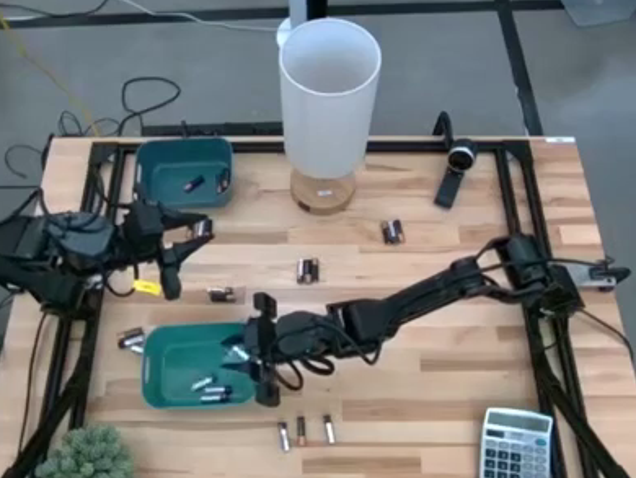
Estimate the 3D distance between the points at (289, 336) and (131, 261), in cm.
25.1
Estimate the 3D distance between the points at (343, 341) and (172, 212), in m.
0.321
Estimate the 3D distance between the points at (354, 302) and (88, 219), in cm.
39.7
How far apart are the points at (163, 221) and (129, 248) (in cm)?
7.8
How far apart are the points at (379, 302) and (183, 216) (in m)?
0.323
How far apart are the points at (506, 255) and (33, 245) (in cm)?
64.2
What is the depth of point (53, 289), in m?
0.888
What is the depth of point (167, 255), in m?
0.752
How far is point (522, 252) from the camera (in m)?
0.702
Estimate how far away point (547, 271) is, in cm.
68.9
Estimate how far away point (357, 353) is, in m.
0.774
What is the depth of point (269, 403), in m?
0.795
